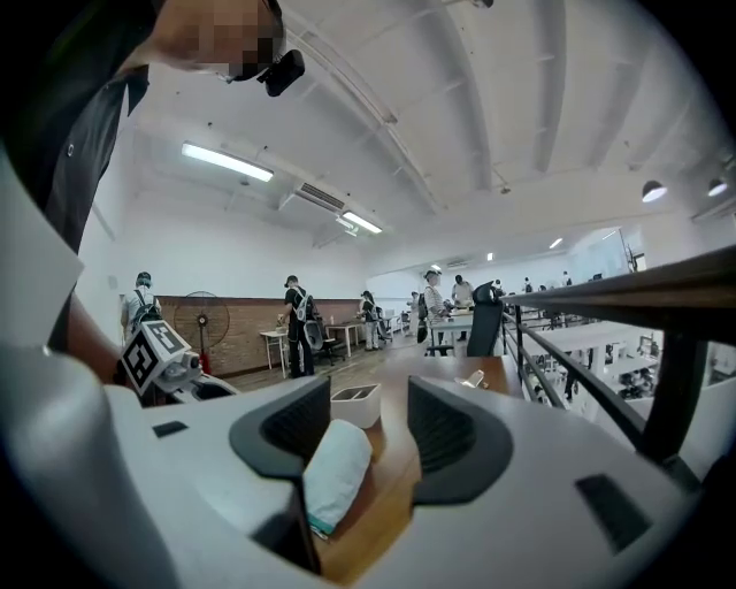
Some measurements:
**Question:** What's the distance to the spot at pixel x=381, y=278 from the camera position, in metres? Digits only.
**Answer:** 5.41

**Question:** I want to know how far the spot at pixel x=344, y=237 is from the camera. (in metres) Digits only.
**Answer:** 4.89

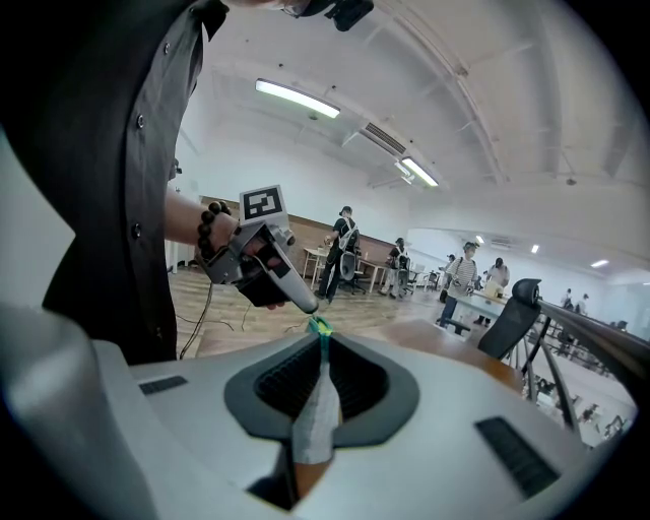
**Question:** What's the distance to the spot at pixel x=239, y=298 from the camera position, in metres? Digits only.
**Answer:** 2.03

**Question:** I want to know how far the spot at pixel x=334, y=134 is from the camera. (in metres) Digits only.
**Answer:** 2.56

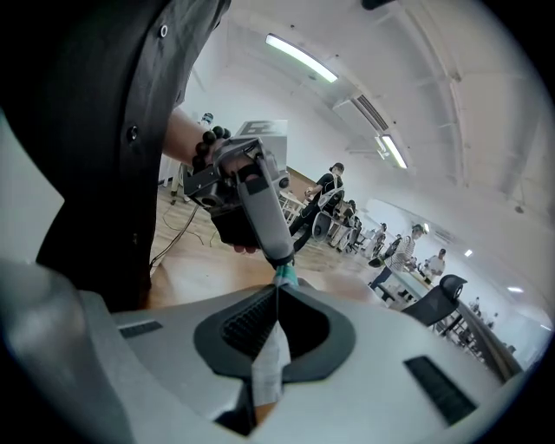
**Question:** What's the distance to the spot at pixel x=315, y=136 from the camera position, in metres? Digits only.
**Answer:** 3.01

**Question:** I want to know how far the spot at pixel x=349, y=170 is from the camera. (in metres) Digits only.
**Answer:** 3.59

